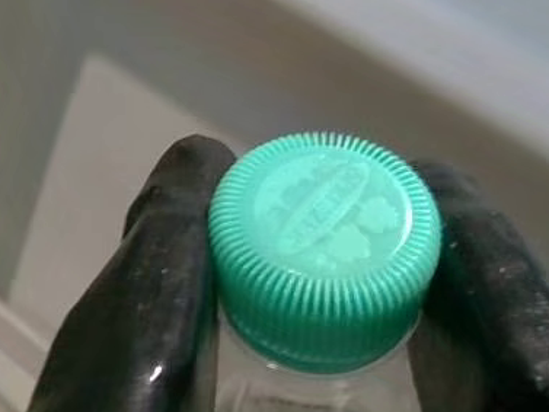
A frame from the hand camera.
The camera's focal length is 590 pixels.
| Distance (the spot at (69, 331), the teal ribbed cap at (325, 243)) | 3.1 centimeters. |
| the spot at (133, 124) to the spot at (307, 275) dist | 26.0 centimeters. |
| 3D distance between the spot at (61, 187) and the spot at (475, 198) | 30.4 centimeters. |
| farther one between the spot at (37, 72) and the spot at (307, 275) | The spot at (37, 72). |
